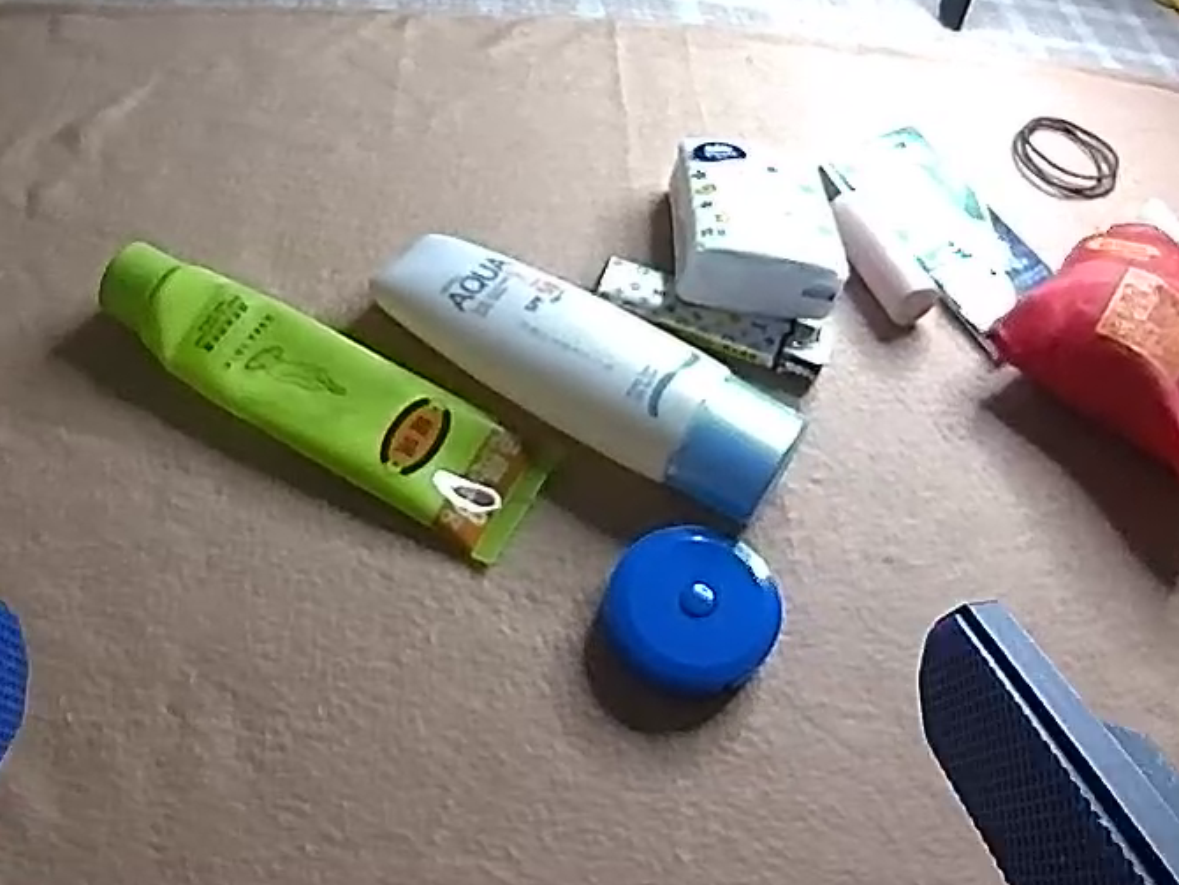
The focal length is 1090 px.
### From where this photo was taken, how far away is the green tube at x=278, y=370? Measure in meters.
The green tube at x=278, y=370 sits about 0.332 meters away.

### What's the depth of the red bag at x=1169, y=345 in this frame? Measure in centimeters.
The depth is 31.6 centimeters.

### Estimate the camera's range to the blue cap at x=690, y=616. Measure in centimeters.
28.3 centimeters, roughly.

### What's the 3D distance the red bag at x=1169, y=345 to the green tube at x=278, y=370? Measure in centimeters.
Around 29.7 centimeters.

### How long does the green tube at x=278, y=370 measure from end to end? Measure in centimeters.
15.5 centimeters.

